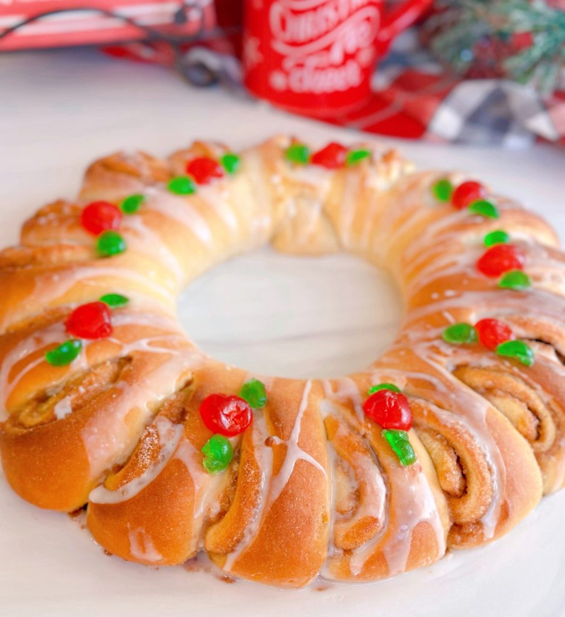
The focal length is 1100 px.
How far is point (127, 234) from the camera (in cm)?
53.7
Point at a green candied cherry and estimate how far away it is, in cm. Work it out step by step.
Position in the image: (217, 454)
Opposite edges: (212, 472), (221, 435)
Size in the image = sqrt((221 - 212)^2 + (472 - 435)^2) = 38 px
Real size ≈ 1.5 cm
Distance from the camera = focal length * real size / size in the image = 1100 * 1.5 / 38 = 43.4 cm
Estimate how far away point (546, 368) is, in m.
0.476
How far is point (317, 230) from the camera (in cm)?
59.3
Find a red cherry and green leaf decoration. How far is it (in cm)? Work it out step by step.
Position in the image: (491, 339)
Opposite edges: (445, 328), (533, 352)
Size in the image = sqrt((533 - 445)^2 + (352 - 328)^2) = 91 px
Real size ≈ 4.0 cm
Distance from the camera = focal length * real size / size in the image = 1100 * 4.0 / 91 = 48.4 cm
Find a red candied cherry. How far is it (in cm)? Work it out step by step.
Position in the image: (226, 414)
Opposite edges: (200, 408), (252, 419)
Size in the image = sqrt((252 - 200)^2 + (419 - 408)^2) = 53 px
Real size ≈ 2.2 cm
Distance from the camera = focal length * real size / size in the image = 1100 * 2.2 / 53 = 45.7 cm
